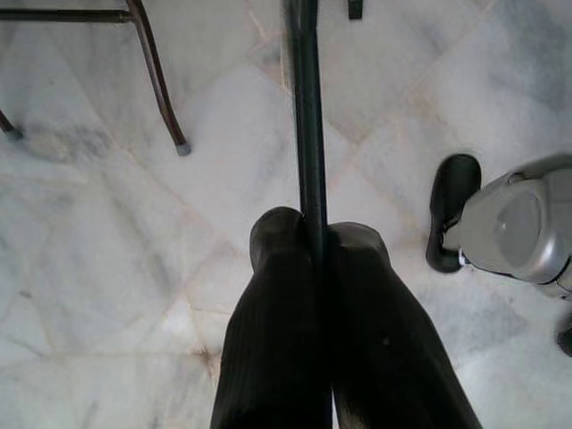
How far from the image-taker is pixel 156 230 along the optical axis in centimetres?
74.5

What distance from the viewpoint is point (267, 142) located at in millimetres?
667

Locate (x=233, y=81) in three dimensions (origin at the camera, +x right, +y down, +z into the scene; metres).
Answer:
(-0.102, -0.245, 0.670)

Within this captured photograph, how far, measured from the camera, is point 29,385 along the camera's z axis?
0.865 metres

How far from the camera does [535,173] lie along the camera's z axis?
28.2 centimetres

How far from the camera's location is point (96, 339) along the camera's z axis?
31.63 inches

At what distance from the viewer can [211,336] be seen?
0.733 meters

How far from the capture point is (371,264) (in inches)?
2.76

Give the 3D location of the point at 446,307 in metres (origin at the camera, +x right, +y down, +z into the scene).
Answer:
(0.274, 0.163, 0.627)

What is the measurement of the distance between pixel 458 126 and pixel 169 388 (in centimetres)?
75.9

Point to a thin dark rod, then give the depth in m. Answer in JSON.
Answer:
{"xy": [306, 117], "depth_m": 0.079}

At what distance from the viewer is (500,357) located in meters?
0.615

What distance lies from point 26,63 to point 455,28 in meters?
0.872

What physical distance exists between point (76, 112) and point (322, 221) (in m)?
0.852

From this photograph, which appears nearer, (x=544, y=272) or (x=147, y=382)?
(x=544, y=272)

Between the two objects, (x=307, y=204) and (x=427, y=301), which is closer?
(x=307, y=204)

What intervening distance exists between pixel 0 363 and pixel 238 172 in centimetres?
77.8

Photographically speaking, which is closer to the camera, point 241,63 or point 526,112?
point 526,112
